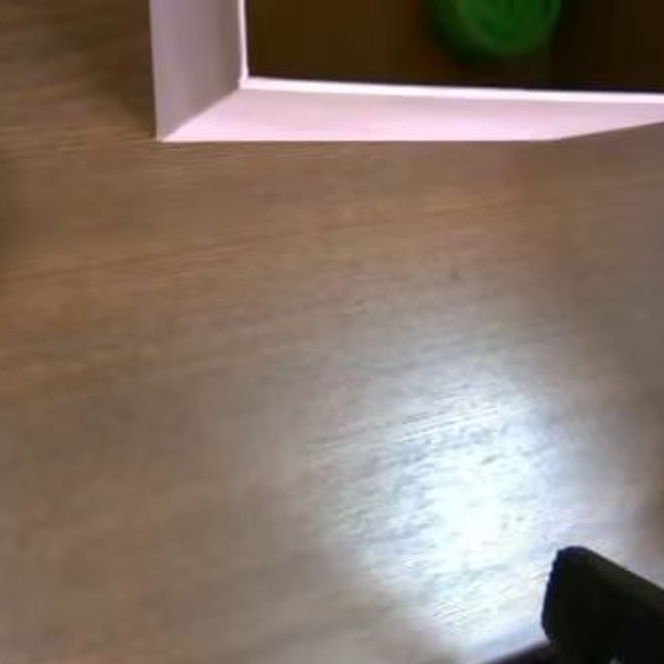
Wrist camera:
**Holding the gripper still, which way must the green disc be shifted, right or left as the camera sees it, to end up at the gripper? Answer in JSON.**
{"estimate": "left"}

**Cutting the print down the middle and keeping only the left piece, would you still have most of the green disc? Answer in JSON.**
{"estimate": "no"}

